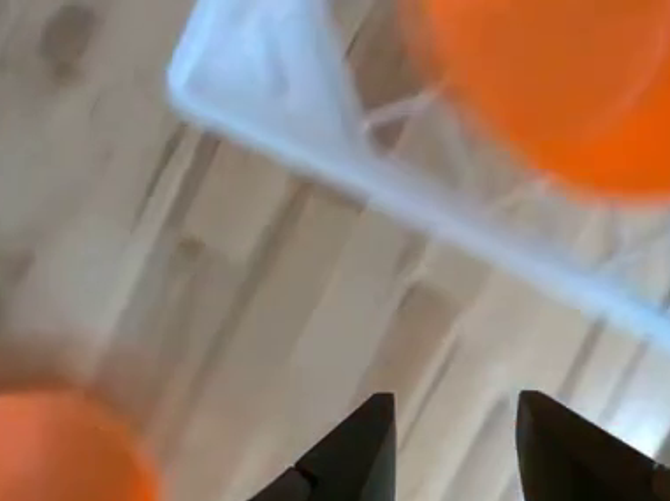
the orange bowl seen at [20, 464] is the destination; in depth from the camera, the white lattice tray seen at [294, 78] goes farther
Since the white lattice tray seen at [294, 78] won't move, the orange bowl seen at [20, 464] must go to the right in the image to meet it.
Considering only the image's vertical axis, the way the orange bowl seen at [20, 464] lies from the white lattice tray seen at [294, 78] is down.
